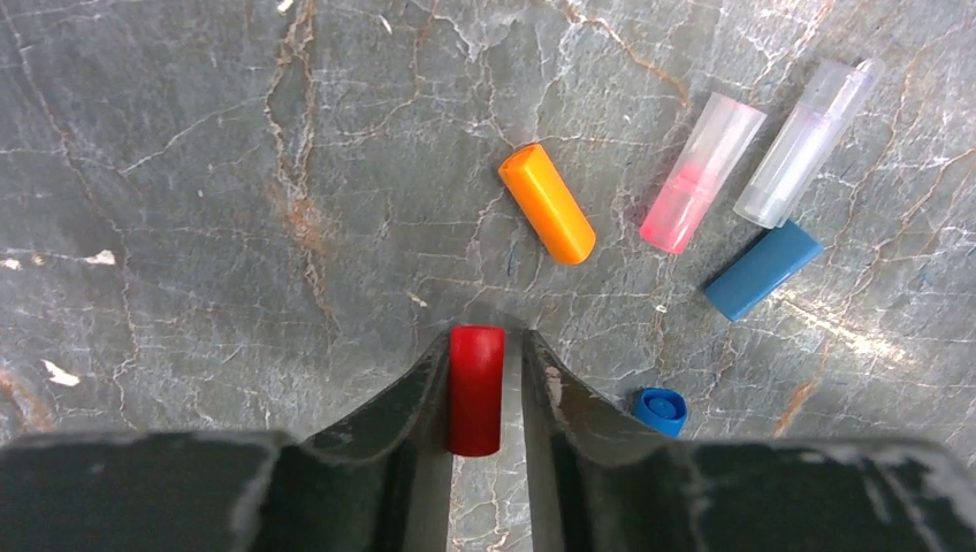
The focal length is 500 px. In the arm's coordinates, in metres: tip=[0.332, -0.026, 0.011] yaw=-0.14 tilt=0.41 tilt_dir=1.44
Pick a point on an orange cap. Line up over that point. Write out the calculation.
Orange cap: at (526, 171)
Going straight down, the gripper lands at: (489, 339)
Offset right in the image: about 0.010 m
Offset up in the image: about 0.053 m
Image right, in the arm's axes = (cos(yaw), sin(yaw)) = (cos(-0.14), sin(-0.14)) = (0.990, -0.140)
Image up, in the arm's axes = (-sin(yaw), cos(yaw)) = (0.140, 0.990)
Move = offset right * image right + offset up * image up = 0.010 * (0.990, -0.140) + 0.053 * (0.140, 0.990) = (0.017, 0.051) m
Goal = tip + move = (0.332, -0.026) + (0.017, 0.051) = (0.349, 0.025) m
Distance to move = sqrt(0.017^2 + 0.051^2) = 0.054 m
Lined up already (within 0.02 m)? 0.054 >= 0.02, so no
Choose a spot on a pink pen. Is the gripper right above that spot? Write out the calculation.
Pink pen: at (730, 121)
Going straight down, the gripper lands at: (489, 339)
Offset right in the image: about 0.058 m
Offset up in the image: about 0.064 m
Image right, in the arm's axes = (cos(yaw), sin(yaw)) = (cos(-0.14), sin(-0.14)) = (0.990, -0.140)
Image up, in the arm's axes = (-sin(yaw), cos(yaw)) = (0.140, 0.990)
Move = offset right * image right + offset up * image up = 0.058 * (0.990, -0.140) + 0.064 * (0.140, 0.990) = (0.066, 0.055) m
Goal = tip + move = (0.332, -0.026) + (0.066, 0.055) = (0.398, 0.029) m
Distance to move = sqrt(0.066^2 + 0.055^2) = 0.086 m
Lined up (within 0.02 m)? 0.086 >= 0.02, so no
